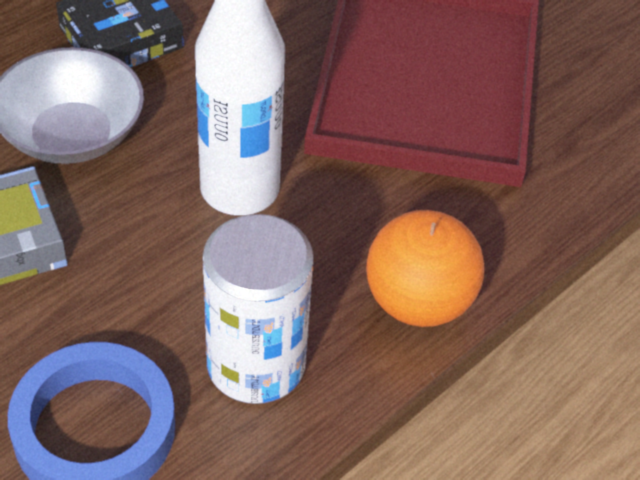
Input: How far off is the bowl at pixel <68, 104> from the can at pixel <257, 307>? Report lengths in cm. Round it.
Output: around 33 centimetres
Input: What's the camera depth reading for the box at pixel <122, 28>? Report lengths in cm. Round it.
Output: around 99 centimetres
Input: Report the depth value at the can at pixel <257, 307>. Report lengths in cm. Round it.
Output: around 72 centimetres
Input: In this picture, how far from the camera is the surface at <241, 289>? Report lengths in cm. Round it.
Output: around 72 centimetres
